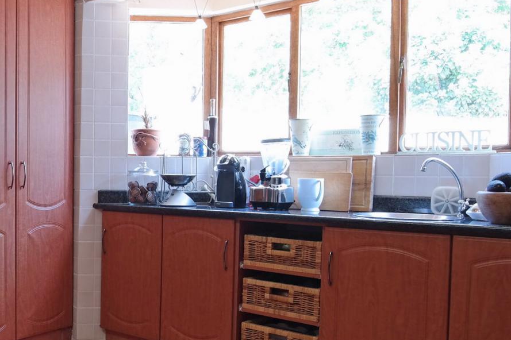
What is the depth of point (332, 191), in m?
2.943
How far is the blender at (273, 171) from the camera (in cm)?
302.5
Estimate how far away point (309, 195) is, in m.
2.871
